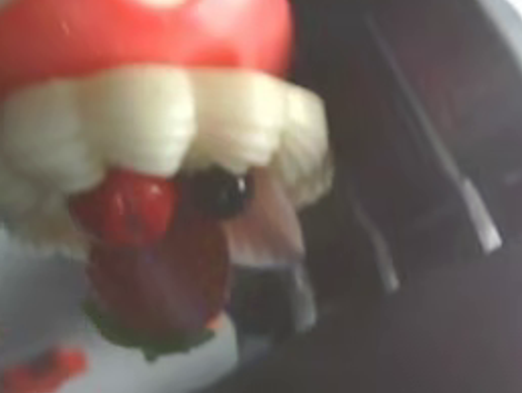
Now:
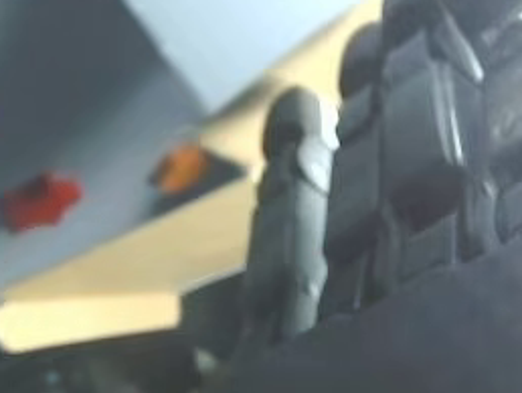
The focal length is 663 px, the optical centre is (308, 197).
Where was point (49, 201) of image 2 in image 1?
[53, 372]
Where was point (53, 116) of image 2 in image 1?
[83, 305]
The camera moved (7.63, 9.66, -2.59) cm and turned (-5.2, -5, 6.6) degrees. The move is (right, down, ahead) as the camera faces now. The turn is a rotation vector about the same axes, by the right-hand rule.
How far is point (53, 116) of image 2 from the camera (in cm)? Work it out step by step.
In image 1: (83, 305)
Lens distortion: small
With the camera's turn undone = (83, 305) rotated by (5.2, 5, -6.6) degrees = (158, 263)
Disparity in y = 263 - 116 = 147 px
Pixels from centre = 263 - 197 = 66 px
Depth = (focal length · move down - pixels from centre · move ahead) / disparity = (663 · 9.66 - 66 · (-2.59)) / 147 = (6404.58 - (-170.94)) / 147 = 6575.52 / 147 = 44.7 cm
